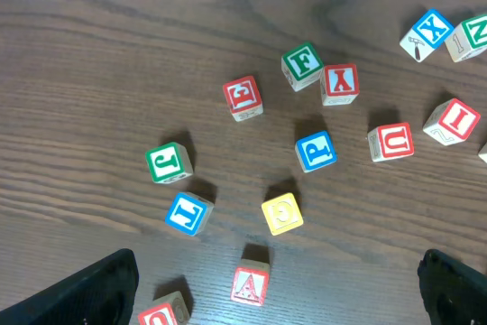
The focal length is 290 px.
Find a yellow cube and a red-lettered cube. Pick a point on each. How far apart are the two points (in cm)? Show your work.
Yellow cube: pixel (280, 208), depth: about 26.2 cm
Red-lettered cube: pixel (240, 89), depth: about 27.2 cm
Offset across the image: about 11.4 cm
Depth offset = 27.2 - 26.2 = 1.0 cm
Straight-line distance = sqrt(offset across the image^2 + depth offset^2) = sqrt(11.4^2 + 1.0^2) = 11.4 cm
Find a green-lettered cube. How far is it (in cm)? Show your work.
Location: (168, 157)
Opposite edges: (163, 145), (174, 181)
Size in pixels = sqrt((174 - 163)^2 + (181 - 145)^2) = 38 px
True size: about 3.4 cm
Distance from the camera = focal length * true size / size in pixels = 290 * 3.4 / 38 = 25.9 cm
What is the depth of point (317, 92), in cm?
30.2
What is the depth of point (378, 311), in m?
0.282
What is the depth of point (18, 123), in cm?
30.1
